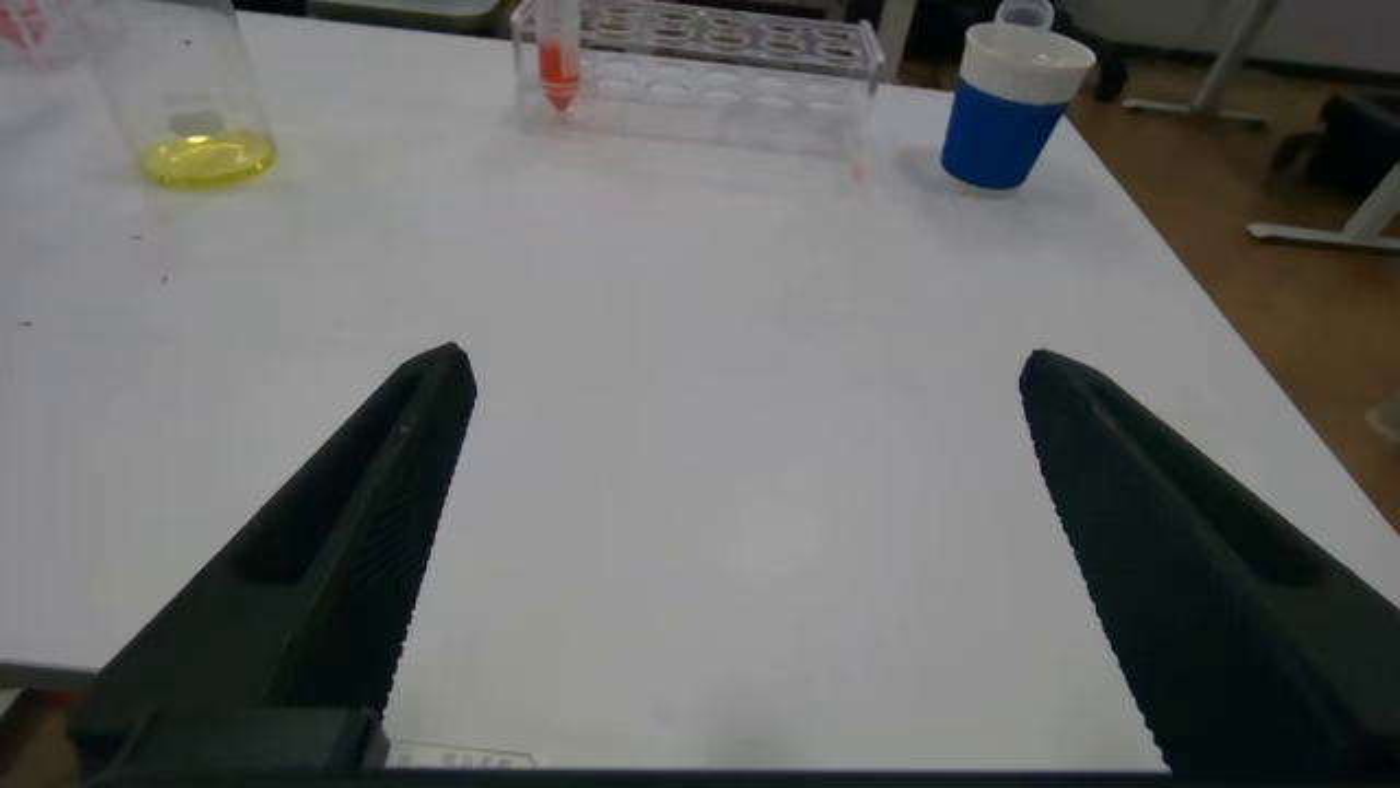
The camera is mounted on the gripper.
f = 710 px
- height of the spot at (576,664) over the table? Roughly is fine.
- roughly 0 in
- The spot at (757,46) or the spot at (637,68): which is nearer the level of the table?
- the spot at (637,68)
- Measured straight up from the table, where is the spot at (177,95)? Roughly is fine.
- roughly 2 in
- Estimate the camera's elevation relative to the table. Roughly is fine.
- roughly 9 in
